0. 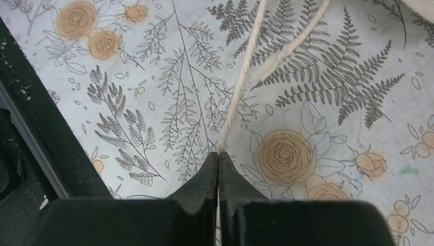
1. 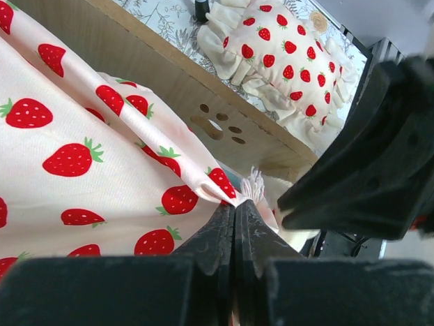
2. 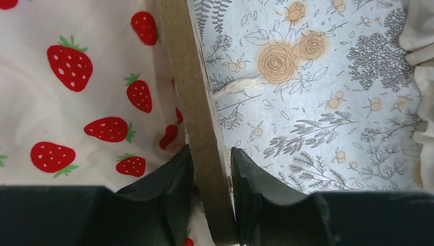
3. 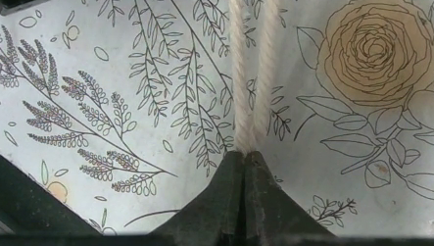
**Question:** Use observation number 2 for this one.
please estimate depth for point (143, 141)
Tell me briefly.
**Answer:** Estimated at 0.165 m.

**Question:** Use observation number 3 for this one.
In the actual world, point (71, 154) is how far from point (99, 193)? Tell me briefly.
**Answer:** Roughly 0.020 m.

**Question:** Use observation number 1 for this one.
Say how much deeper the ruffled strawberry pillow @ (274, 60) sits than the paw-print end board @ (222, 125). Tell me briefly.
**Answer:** by 0.113 m

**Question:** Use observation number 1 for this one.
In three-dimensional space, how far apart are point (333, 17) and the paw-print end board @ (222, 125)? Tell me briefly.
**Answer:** I'd say 0.437 m.

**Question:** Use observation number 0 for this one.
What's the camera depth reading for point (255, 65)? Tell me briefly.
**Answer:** Somewhere near 0.187 m.

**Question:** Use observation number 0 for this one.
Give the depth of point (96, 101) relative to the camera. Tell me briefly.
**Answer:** 0.195 m, roughly.

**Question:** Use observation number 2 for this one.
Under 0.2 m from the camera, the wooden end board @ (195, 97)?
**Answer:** yep

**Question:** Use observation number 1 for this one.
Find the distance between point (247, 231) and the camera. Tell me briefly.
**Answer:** It's roughly 0.096 m from the lens.

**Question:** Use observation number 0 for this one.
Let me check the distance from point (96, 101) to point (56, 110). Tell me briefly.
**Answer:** Just about 0.049 m.

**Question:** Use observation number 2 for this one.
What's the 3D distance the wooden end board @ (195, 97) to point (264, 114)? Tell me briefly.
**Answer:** 0.162 m

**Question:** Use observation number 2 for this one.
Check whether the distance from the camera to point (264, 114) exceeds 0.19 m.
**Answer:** yep

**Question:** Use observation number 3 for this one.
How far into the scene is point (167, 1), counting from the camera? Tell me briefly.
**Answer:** Roughly 0.165 m.

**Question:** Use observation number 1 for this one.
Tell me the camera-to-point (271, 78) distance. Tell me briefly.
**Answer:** It's 0.389 m away.

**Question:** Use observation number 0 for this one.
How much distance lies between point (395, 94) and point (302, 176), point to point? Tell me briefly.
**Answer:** About 0.090 m.

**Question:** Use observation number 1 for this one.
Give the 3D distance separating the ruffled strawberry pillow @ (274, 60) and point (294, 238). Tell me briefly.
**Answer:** The distance is about 0.251 m.

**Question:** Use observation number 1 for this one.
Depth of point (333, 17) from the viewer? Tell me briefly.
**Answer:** About 0.556 m.

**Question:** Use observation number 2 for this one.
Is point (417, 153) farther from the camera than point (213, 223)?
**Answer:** yep

